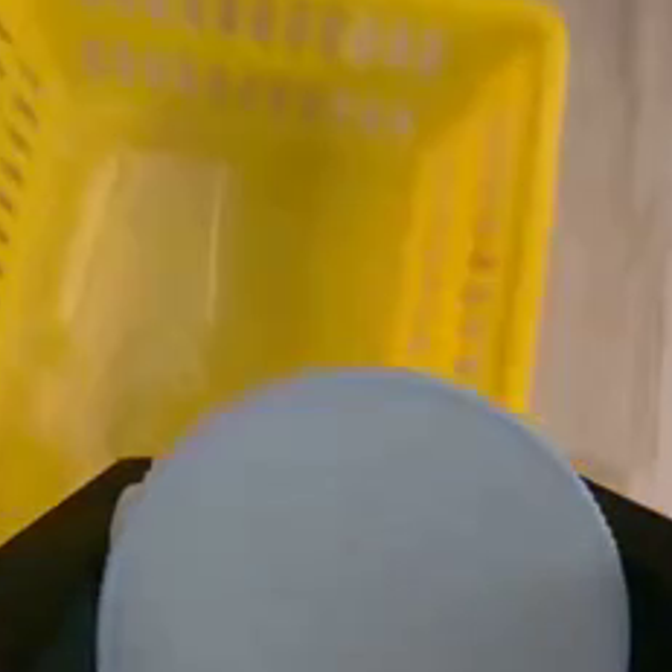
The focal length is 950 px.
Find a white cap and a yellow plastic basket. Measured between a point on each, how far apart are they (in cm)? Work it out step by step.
White cap: at (365, 632), depth ≈ 7.5 cm
Yellow plastic basket: at (222, 196), depth ≈ 22.3 cm
Gap across the image ≈ 5.9 cm
Depth gap = 22.3 - 7.5 = 14.8 cm
Straight-line distance = √(gap across the image² + depth gap²) = √(5.9² + 14.8²) = 15.9 cm
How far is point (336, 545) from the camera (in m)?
0.075
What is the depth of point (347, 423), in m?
0.077
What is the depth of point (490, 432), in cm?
7.7
